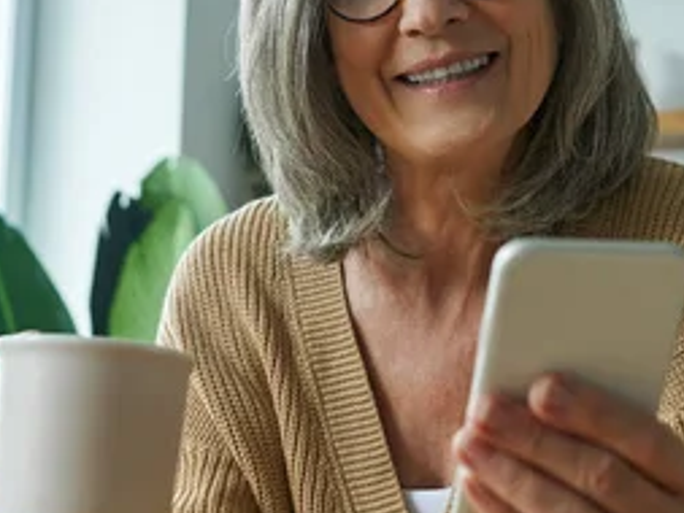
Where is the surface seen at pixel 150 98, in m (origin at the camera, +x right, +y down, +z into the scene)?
(-0.46, -0.38, 3.62)

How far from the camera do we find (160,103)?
3.61m

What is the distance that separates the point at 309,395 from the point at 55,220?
7.86 feet

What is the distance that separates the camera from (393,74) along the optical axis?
1.37 m

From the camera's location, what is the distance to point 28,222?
12.1 feet

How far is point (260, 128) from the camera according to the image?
58.9 inches

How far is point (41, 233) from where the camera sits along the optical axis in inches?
145

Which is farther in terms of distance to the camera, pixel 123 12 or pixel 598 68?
pixel 123 12

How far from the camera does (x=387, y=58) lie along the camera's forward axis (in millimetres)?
1365

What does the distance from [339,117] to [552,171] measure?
0.72 ft

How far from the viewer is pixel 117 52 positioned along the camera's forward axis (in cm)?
366

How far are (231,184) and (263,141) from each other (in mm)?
2413

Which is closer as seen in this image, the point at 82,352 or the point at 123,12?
the point at 82,352

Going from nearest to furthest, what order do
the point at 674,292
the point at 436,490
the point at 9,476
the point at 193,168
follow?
1. the point at 674,292
2. the point at 9,476
3. the point at 436,490
4. the point at 193,168

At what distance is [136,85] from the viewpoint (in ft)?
11.9

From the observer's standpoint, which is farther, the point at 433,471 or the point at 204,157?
the point at 204,157

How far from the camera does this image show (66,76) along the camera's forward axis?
3709mm

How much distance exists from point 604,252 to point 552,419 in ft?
0.30

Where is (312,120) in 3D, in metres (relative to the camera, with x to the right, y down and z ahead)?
(-0.03, -0.13, 1.45)

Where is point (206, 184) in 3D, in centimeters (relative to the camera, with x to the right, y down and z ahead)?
(-27, -14, 303)

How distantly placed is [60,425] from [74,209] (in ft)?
9.43

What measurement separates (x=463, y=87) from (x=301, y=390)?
1.01ft

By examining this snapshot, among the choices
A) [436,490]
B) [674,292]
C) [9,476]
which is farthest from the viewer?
[436,490]
